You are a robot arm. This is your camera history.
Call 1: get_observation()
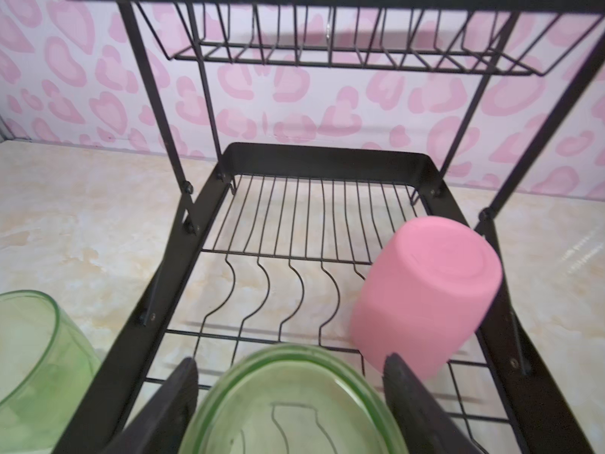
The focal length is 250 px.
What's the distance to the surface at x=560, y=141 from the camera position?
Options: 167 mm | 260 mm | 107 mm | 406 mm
406 mm

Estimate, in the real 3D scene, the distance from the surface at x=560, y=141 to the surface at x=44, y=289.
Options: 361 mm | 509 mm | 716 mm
716 mm

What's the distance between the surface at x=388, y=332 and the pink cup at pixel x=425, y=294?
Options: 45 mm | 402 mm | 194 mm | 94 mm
45 mm

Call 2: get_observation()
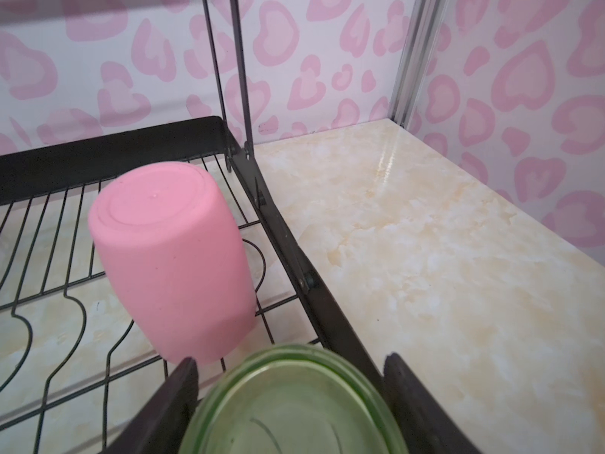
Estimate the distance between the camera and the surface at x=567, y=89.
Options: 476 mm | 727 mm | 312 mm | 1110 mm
312 mm

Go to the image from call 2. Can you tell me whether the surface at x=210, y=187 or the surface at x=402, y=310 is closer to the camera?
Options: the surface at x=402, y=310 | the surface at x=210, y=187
the surface at x=210, y=187

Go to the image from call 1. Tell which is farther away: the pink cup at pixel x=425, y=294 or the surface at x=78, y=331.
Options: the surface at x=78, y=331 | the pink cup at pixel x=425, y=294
the surface at x=78, y=331

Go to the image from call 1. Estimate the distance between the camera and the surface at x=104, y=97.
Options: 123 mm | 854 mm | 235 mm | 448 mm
448 mm

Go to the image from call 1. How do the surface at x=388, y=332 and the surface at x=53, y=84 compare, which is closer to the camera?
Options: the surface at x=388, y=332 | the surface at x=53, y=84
the surface at x=388, y=332

